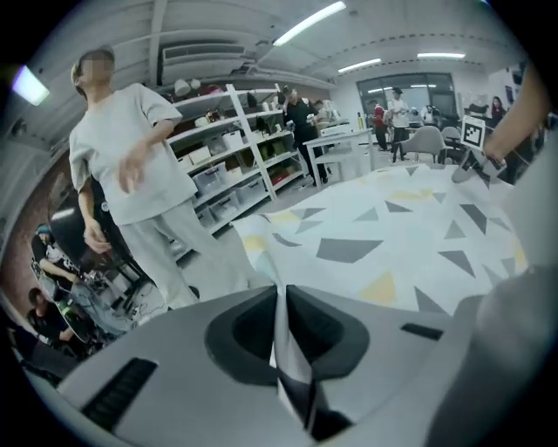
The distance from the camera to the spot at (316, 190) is 210 cm.
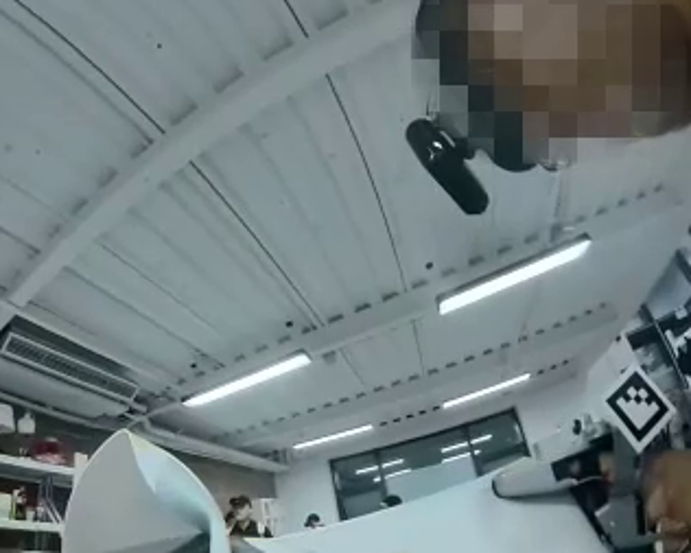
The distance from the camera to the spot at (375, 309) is 284 cm.
